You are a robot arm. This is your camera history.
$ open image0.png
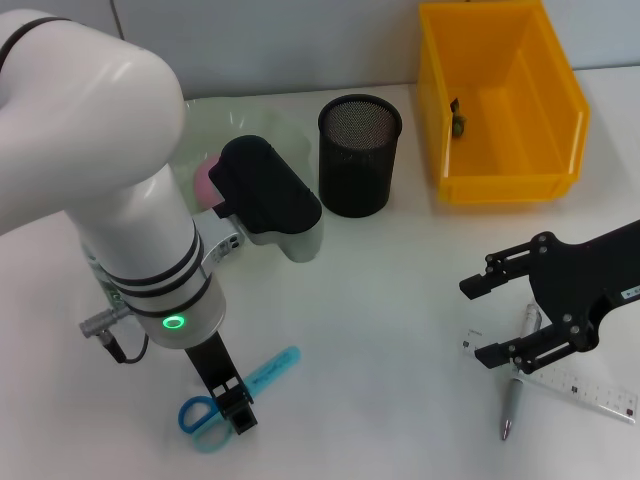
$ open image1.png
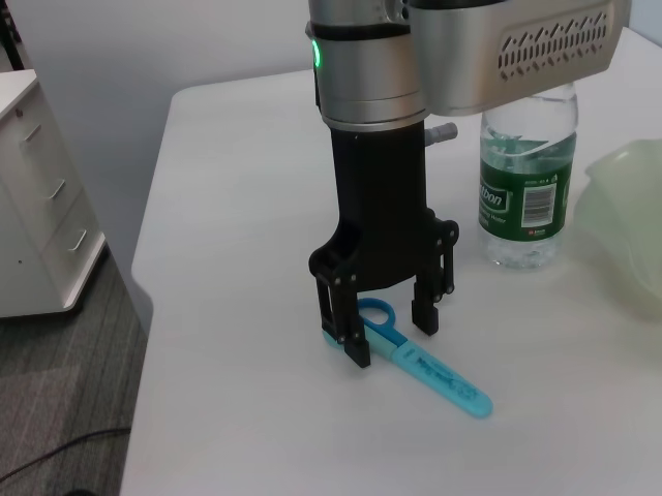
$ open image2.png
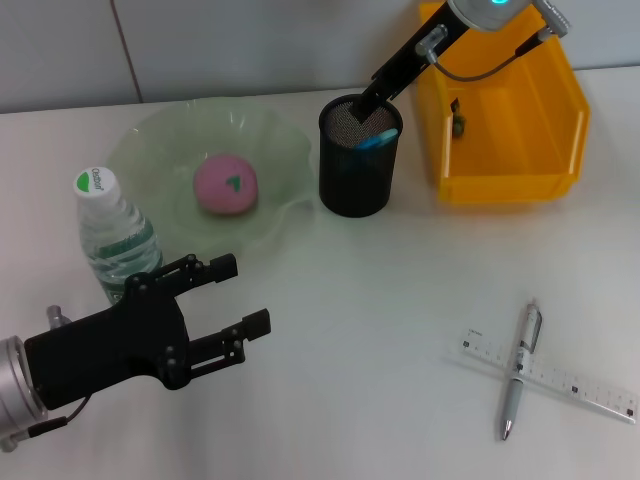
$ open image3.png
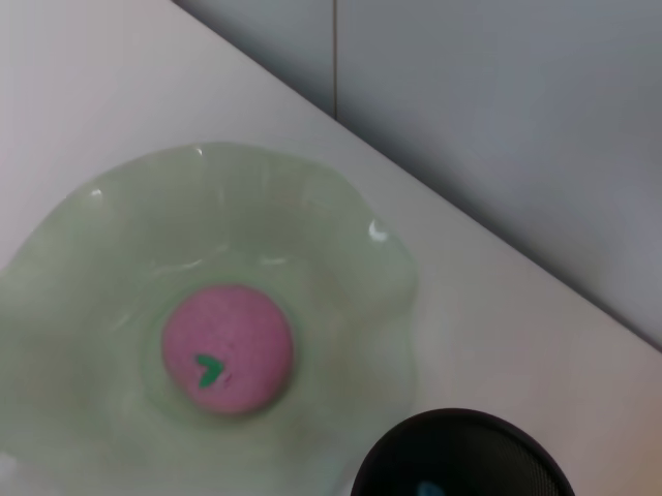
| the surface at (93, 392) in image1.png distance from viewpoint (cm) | 143.4 |
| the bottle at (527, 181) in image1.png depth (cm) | 40.6 |
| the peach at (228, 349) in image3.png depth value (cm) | 30.3 |
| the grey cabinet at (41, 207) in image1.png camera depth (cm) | 155.8 |
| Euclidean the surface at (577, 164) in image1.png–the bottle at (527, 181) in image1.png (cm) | 18.1 |
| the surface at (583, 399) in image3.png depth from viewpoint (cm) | 34.7 |
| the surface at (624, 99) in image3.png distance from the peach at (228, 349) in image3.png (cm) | 22.2 |
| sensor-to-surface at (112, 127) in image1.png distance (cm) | 83.8 |
